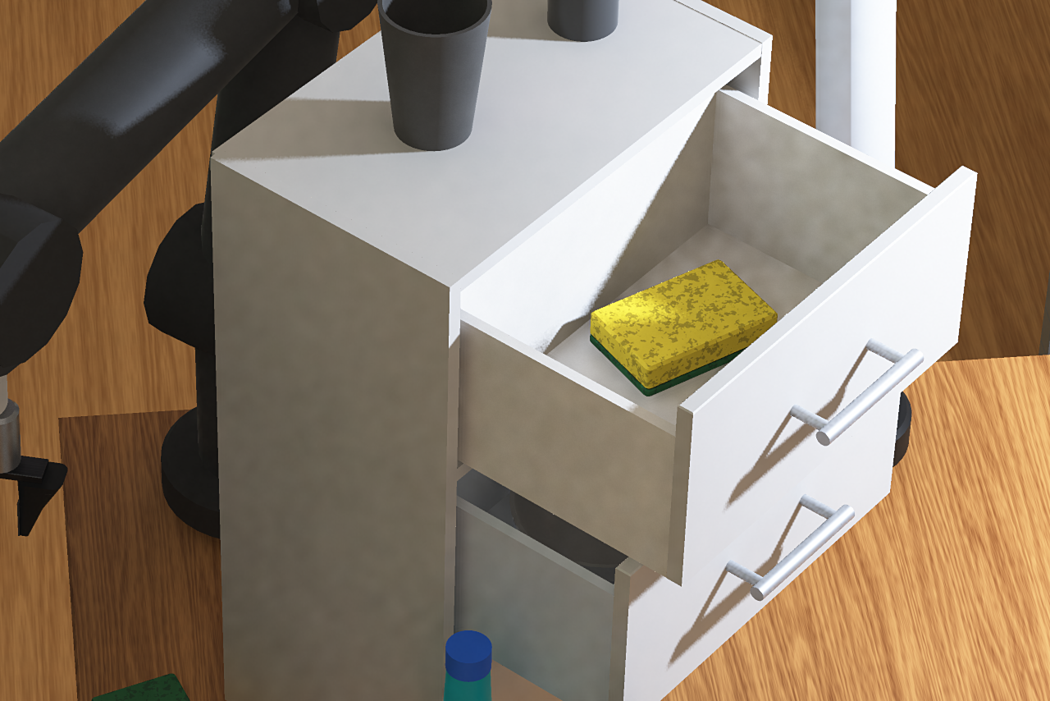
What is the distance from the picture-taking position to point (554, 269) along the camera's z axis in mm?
2933

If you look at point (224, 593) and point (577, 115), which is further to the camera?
point (224, 593)

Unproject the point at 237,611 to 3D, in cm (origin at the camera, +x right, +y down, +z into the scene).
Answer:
(-19.9, 18.0, 312.6)

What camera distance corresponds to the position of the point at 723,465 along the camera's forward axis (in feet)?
9.142

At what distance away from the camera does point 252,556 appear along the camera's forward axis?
10.100 feet

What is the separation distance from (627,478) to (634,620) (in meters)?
0.123

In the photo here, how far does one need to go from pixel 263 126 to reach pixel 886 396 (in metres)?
0.441

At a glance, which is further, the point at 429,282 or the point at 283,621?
the point at 283,621

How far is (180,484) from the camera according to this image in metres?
3.311

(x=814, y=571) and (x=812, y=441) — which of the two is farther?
(x=814, y=571)

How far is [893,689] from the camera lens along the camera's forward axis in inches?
126.76

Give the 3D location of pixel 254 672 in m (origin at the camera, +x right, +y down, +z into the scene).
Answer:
(-0.189, 0.225, 3.153)

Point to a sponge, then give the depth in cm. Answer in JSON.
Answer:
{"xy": [681, 327], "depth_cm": 296.1}

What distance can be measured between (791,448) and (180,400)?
1.977m

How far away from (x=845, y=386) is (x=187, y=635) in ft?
1.975

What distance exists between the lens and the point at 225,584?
3.119 m

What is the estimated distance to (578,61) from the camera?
9.702ft

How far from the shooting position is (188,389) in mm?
4774
